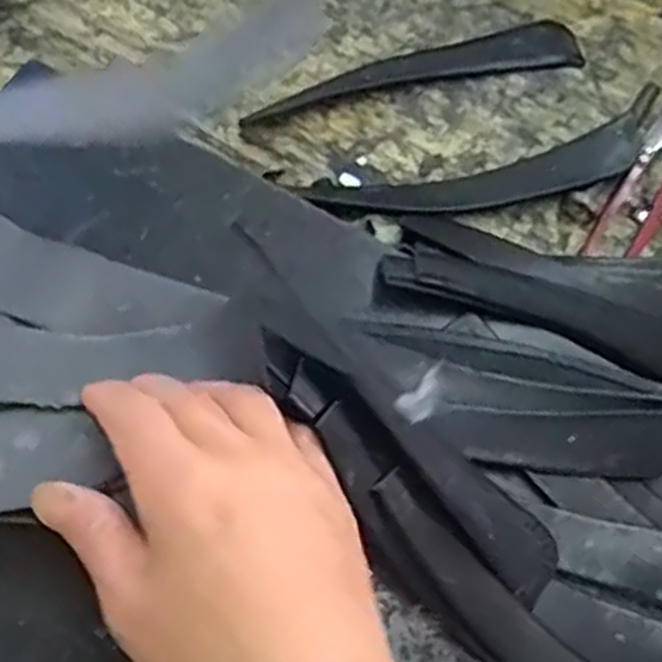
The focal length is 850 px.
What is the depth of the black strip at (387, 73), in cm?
39.7
